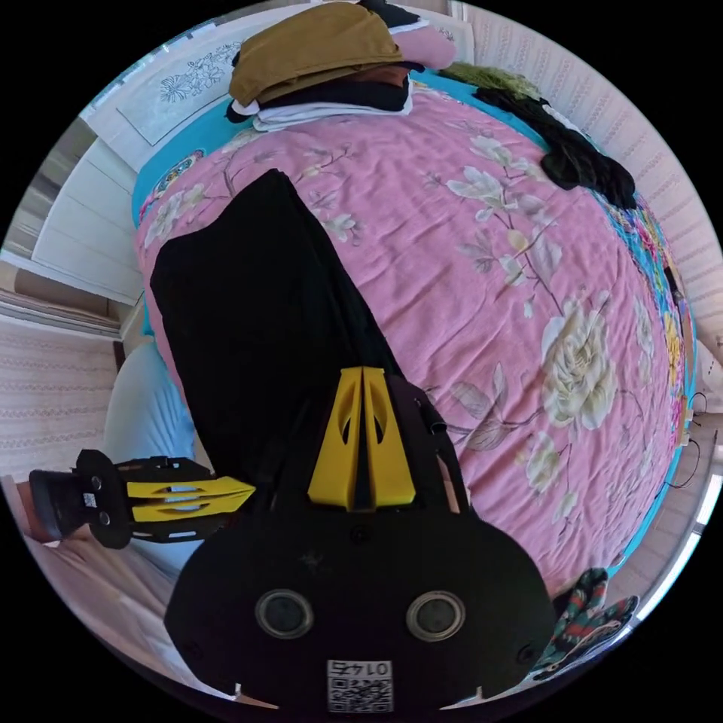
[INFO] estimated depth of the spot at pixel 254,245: 0.17 m
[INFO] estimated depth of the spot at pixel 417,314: 0.18 m
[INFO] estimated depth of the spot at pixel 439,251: 0.18 m
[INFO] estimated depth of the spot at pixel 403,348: 0.18 m
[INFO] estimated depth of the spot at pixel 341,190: 0.18 m
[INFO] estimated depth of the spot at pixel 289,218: 0.17 m
